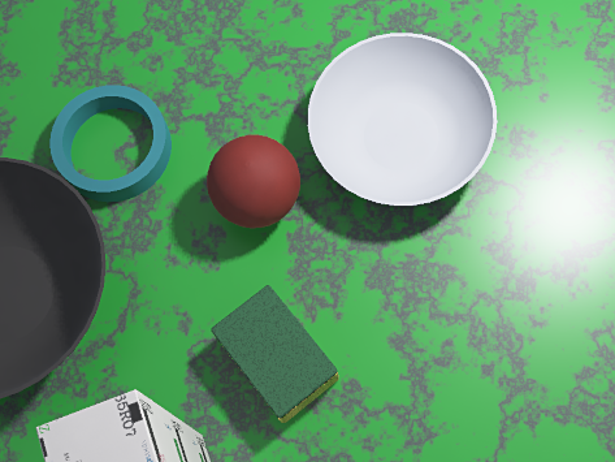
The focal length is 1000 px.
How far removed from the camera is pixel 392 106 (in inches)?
33.28

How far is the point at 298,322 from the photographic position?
76.1 cm

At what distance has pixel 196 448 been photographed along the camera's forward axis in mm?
722

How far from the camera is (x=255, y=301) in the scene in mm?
768

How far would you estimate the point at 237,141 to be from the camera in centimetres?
77.9

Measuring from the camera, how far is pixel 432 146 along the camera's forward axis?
32.72 inches

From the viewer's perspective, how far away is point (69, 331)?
787mm
